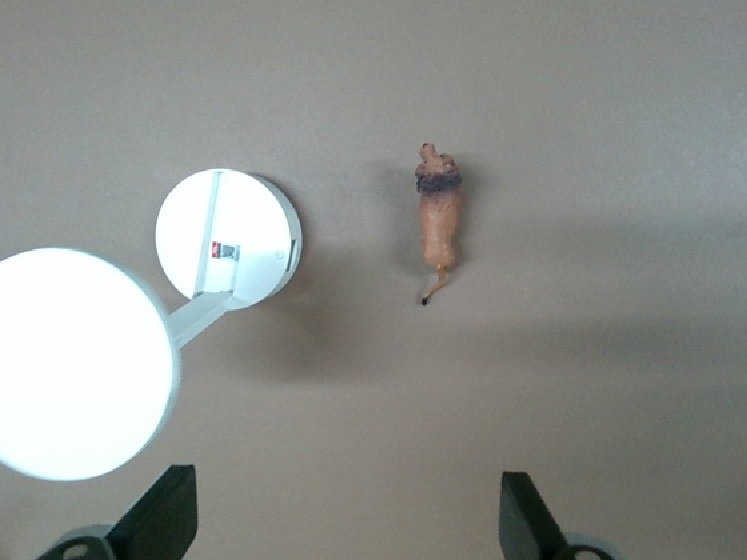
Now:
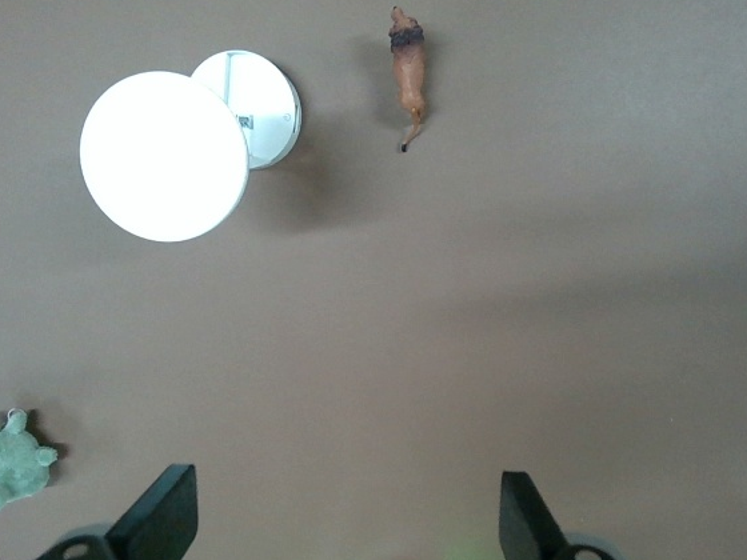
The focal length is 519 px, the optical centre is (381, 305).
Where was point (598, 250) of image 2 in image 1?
[663, 452]
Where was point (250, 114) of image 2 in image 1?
[236, 243]
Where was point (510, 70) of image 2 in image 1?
[570, 219]
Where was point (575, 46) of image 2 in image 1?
[658, 198]
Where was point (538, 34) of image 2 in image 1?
[610, 179]
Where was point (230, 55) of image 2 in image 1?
[218, 173]
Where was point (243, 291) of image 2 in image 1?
[212, 441]
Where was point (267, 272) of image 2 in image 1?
[243, 424]
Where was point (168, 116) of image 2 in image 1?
[71, 312]
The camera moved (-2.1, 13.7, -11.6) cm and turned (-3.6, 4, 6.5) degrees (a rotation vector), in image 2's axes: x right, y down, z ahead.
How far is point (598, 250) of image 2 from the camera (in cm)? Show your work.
In image 1: (663, 452)
Lens distortion: small
Without the rotation = (663, 452) rotated by (3.6, -4, -6.5) degrees = (626, 384)
Parallax in y = 384 - 250 = 134 px
Pixels from centre = 384 - 305 = 79 px
Depth = (focal length × move down - pixels from centre × move ahead) / parallax = (519 × 13.7 - 79 × (-11.6)) / 134 = (7110.3 - (-916.4)) / 134 = 8026.7 / 134 = 59.9 cm
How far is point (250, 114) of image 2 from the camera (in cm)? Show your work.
In image 1: (236, 243)
Lens distortion: small
Without the rotation = (236, 243) rotated by (3.6, -4, -6.5) degrees = (186, 227)
Parallax in y = 227 - 114 = 113 px
Pixels from centre = 227 - 305 = -78 px
Depth = (focal length × move down - pixels from centre × move ahead) / parallax = (519 × 13.7 - (-78) × (-11.6)) / 113 = (7110.3 - 904.8) / 113 = 6205.5 / 113 = 54.9 cm
